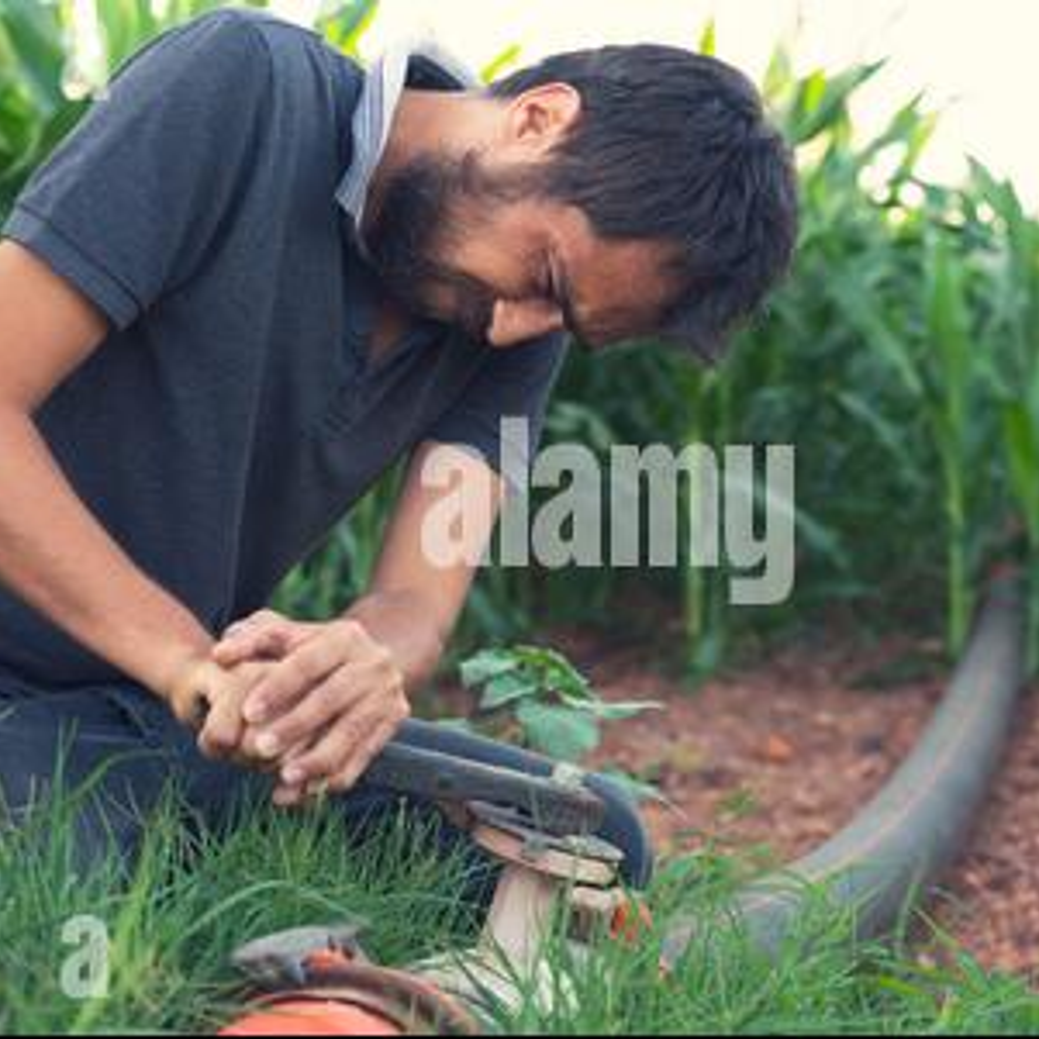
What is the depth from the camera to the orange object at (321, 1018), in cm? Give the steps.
Edge pixels: (220, 1028), (400, 1028)
Real span parallel to the image plane ≈ 11.7 cm
Apparent span = 400 − 220 = 180 px
Focal length ≈ 2300 px
Depth = focal length × real span / apparent span = 2300 × 11.7 / 180 = 149.5 cm
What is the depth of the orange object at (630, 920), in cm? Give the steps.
Edge pixels: (629, 897), (629, 944)
Real span parallel to the image plane ≈ 3.7 cm
Apparent span = 944 − 897 = 47 px
Depth = focal length × real span / apparent span = 2300 × 3.7 / 47 = 181.1 cm
